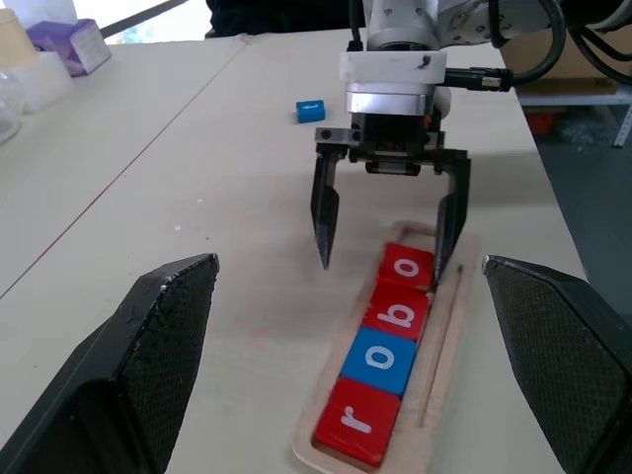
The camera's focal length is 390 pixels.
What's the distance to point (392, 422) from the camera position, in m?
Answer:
approx. 0.170 m
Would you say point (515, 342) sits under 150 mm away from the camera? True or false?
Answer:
true
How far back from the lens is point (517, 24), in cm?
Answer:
approx. 23.9 cm
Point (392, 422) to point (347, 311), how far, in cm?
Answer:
approx. 6.7 cm
